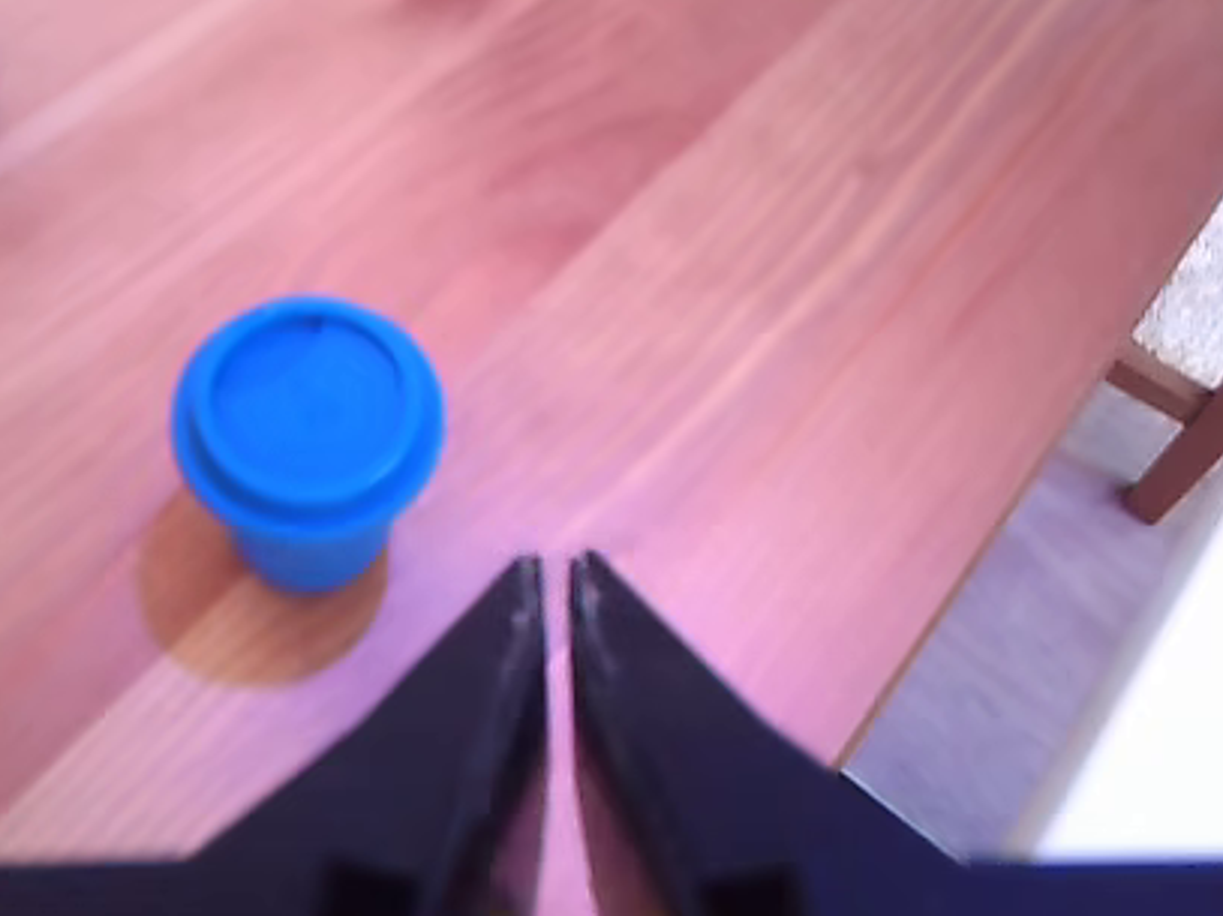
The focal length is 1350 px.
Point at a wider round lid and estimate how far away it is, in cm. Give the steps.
Position in the image: (304, 403)
Edge pixels: (178, 411), (440, 411)
Size in pixels = 440 - 178 = 262 px
Physical size ≈ 3.5 cm
Depth = focal length × physical size / size in pixels = 1350 × 3.5 / 262 = 18.0 cm
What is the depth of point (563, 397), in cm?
23.3
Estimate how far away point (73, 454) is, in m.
0.22
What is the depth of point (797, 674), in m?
0.21
